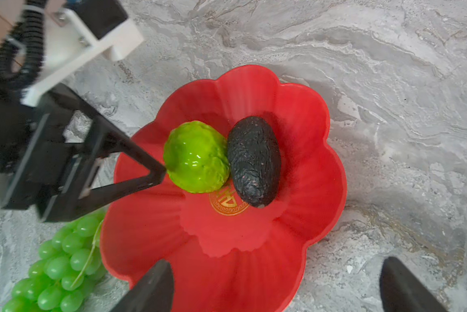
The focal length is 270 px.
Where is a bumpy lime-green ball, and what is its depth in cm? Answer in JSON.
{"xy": [196, 146], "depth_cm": 27.3}
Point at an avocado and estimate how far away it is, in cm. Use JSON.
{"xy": [253, 146], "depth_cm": 26.9}
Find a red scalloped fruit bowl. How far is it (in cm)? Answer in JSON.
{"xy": [234, 248], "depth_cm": 27.6}
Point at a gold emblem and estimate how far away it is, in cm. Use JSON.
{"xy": [225, 201], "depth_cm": 30.5}
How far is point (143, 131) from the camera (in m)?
0.328
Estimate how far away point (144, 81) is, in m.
0.461
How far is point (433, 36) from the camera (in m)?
0.343
